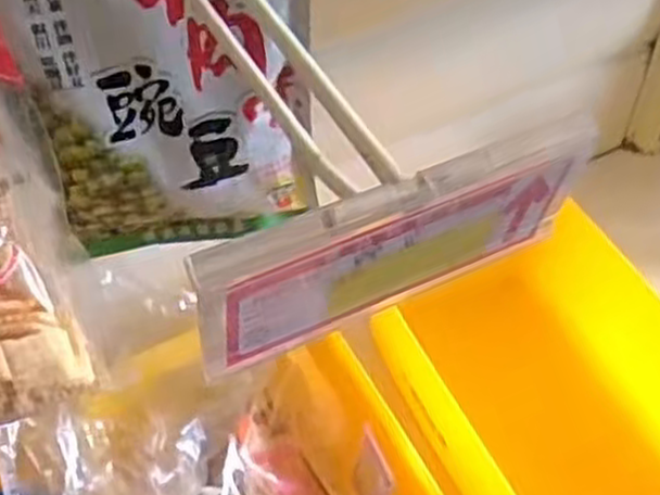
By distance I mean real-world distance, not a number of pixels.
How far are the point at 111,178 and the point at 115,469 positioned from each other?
202 millimetres

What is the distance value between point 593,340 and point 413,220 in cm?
59.8

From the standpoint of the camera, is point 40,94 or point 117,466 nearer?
point 40,94

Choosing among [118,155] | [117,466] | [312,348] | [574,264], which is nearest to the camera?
[118,155]

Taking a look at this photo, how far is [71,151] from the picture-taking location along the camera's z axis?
17.44 inches

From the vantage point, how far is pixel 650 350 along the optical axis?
68.2 cm

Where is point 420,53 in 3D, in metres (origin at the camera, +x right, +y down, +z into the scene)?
(0.108, -0.231, 0.996)

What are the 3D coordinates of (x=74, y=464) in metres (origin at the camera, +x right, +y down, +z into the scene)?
(-0.154, 0.130, 0.513)

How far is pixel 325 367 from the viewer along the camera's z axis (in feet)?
2.08

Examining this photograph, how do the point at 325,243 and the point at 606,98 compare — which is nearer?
the point at 325,243

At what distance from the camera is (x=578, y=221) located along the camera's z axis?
0.73 meters

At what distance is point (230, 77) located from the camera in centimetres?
42.5

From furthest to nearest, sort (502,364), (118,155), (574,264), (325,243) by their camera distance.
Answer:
(502,364)
(574,264)
(118,155)
(325,243)

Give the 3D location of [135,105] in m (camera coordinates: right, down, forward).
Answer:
(-0.097, -0.071, 0.424)

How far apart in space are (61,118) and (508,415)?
645 millimetres

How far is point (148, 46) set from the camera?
40.4 centimetres

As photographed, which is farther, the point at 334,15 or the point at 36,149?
the point at 334,15

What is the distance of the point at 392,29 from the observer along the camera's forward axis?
0.99 meters

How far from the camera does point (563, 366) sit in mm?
875

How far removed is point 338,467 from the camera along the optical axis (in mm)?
634

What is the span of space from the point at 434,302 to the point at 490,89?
26.2 cm

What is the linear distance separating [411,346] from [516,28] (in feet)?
1.47

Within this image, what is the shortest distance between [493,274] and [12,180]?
2.102 ft
